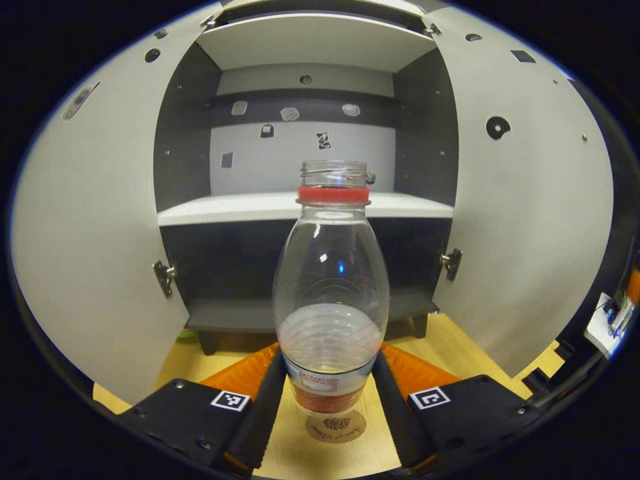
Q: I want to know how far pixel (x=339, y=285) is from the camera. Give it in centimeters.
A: 8.2
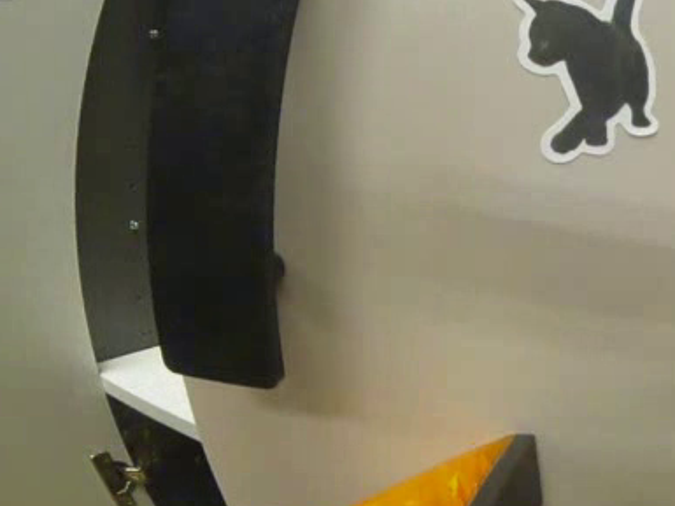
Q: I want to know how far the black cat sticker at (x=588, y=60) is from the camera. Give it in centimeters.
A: 12.1
